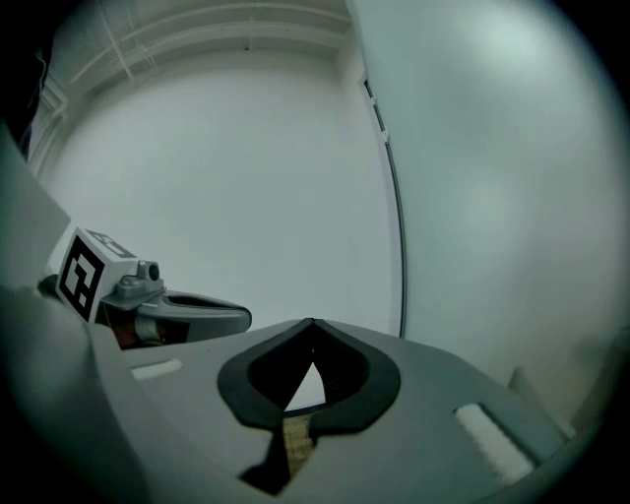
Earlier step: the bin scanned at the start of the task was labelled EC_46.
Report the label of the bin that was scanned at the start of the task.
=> The bin scanned at the start was labelled EC_46.
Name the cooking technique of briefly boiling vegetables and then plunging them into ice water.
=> Blanching
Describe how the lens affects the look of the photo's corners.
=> Dark, with fisheye vignetting
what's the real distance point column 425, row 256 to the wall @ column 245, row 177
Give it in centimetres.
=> 89.4 cm
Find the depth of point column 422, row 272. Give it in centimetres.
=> 51.4 cm
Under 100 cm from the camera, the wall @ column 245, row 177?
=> yes
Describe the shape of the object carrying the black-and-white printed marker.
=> Cube-like, with flat faces
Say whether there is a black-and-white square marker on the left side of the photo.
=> Yes, there is a black-and-white square marker on the left.
